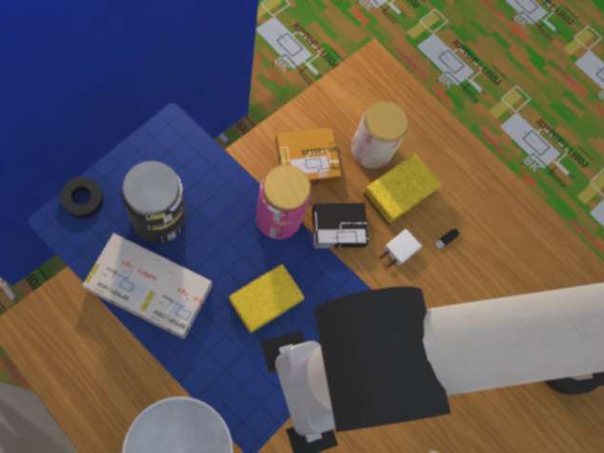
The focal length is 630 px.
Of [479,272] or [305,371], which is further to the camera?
[479,272]

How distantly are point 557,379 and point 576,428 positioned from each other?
0.087 meters

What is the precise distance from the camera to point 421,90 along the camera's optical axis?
116.7 centimetres

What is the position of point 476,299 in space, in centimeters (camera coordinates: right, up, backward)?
(28.4, -12.0, -105.1)

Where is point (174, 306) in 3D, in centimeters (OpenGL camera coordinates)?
(-19.3, -12.0, -94.5)

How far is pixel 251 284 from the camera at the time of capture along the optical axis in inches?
38.69

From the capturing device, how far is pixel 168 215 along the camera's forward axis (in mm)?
908

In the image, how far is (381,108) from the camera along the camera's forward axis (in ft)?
3.337

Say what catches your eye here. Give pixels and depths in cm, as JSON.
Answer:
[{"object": "plug", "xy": [401, 247], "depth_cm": 104.2}, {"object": "sponge", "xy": [266, 298], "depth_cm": 97.9}]

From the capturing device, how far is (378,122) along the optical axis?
3.308 feet

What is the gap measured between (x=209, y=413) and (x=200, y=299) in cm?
16.7

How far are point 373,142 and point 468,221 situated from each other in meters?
0.224

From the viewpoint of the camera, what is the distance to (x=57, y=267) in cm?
174.1

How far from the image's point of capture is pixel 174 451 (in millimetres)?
912

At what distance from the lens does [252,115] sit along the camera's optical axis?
6.462ft

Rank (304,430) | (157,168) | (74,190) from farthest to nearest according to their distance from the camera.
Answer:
(74,190), (157,168), (304,430)

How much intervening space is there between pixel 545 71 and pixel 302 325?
5.135 ft

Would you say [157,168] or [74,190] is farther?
[74,190]
